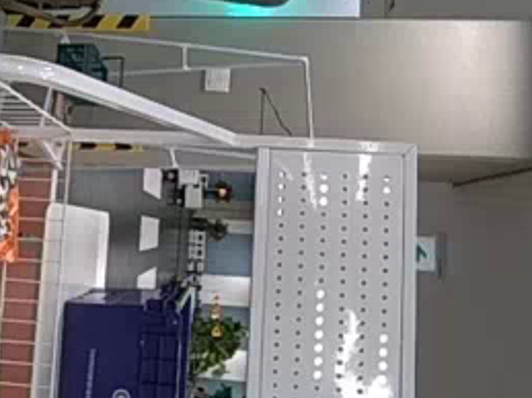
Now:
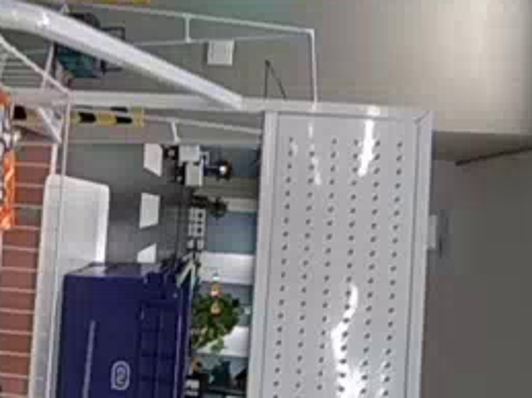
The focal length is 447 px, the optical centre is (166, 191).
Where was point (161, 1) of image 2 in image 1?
[159, 30]
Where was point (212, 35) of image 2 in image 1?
[209, 64]
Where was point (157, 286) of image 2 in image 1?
[156, 312]
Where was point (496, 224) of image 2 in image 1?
[493, 246]
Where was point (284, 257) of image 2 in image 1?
[279, 287]
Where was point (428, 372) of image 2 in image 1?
[432, 397]
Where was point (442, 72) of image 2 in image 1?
[434, 98]
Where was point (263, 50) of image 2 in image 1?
[259, 78]
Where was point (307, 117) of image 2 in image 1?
[298, 153]
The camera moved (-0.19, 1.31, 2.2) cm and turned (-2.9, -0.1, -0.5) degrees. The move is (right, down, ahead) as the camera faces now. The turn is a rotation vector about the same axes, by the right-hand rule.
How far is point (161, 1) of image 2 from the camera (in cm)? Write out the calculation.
Same point in image 1: (159, 30)
Lens distortion: small
Corrected for the turn = (159, 30) rotated by (2.9, 0.1, 0.5) degrees = (161, 4)
Parallax in y = 4 − 1 = 3 px, too small to triangulate
Depth by eye ≈ 230.9 cm
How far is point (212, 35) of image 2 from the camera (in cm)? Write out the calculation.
Same point in image 1: (209, 64)
Lens distortion: small
Corrected for the turn = (209, 64) rotated by (2.9, 0.1, 0.5) degrees = (212, 40)
Parallax in y = 40 − 35 = 5 px, too small to triangulate
Depth by eye ≈ 222.1 cm
